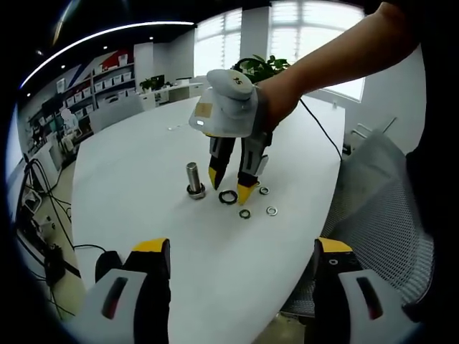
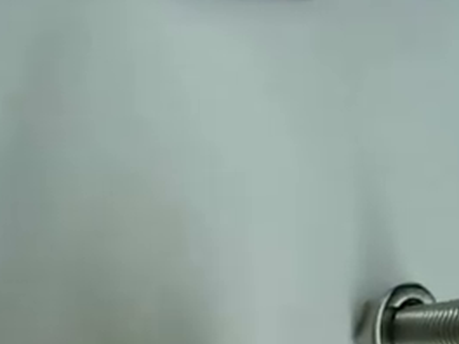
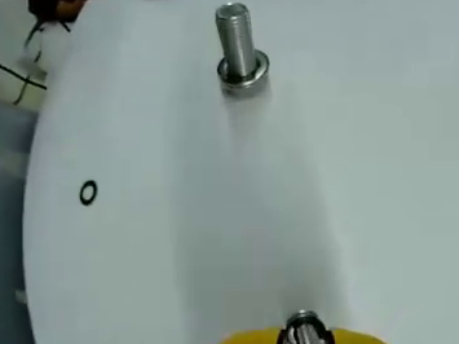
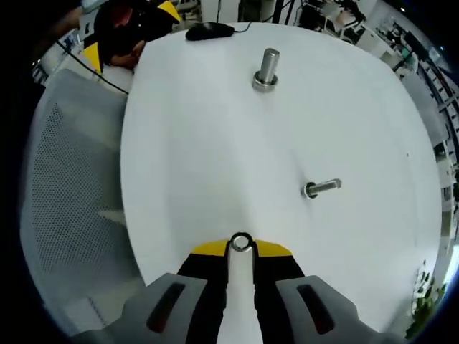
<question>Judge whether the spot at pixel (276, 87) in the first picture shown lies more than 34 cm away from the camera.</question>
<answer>No</answer>
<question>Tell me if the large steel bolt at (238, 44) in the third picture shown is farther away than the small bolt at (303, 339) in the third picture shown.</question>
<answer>Yes</answer>
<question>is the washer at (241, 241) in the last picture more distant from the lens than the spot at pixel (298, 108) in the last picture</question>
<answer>No</answer>
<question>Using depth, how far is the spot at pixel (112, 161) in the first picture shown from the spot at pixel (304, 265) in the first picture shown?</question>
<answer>The 3D distance between the spot at pixel (112, 161) in the first picture shown and the spot at pixel (304, 265) in the first picture shown comes to 56.7 cm.</answer>
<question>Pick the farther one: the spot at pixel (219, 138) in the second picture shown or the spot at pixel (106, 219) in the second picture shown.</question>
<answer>Between the spot at pixel (219, 138) in the second picture shown and the spot at pixel (106, 219) in the second picture shown, the more distant from the lens is the spot at pixel (219, 138) in the second picture shown.</answer>
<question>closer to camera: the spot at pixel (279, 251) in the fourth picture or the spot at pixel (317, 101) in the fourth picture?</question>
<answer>Of the spot at pixel (317, 101) in the fourth picture and the spot at pixel (279, 251) in the fourth picture, the one nearer the lens is the spot at pixel (279, 251) in the fourth picture.</answer>
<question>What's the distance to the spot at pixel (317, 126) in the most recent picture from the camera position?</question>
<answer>Seen from the camera, the spot at pixel (317, 126) in the most recent picture lies at a depth of 18.7 cm.</answer>
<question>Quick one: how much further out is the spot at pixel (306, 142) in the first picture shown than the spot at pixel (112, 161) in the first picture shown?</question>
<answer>How much farther the spot at pixel (306, 142) in the first picture shown is than the spot at pixel (112, 161) in the first picture shown from the camera: 12.8 cm.</answer>
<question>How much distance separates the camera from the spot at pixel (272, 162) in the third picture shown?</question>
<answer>The depth of the spot at pixel (272, 162) in the third picture shown is 16.9 cm.</answer>
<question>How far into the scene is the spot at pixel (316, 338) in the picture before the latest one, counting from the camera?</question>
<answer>The distance from the camera to the spot at pixel (316, 338) in the picture before the latest one is 11.0 cm.</answer>
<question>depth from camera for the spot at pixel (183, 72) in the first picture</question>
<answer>The spot at pixel (183, 72) in the first picture sits 346.8 cm from the camera.</answer>
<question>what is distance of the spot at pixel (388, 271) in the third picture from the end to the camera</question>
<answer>By my estimate, the spot at pixel (388, 271) in the third picture from the end is 15.1 cm from the camera.</answer>
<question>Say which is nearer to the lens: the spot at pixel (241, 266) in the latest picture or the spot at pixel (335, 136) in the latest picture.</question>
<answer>Between the spot at pixel (335, 136) in the latest picture and the spot at pixel (241, 266) in the latest picture, the nearer to the camera turns out to be the spot at pixel (241, 266) in the latest picture.</answer>
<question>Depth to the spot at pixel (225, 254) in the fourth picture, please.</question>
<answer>The depth of the spot at pixel (225, 254) in the fourth picture is 8.4 cm.</answer>
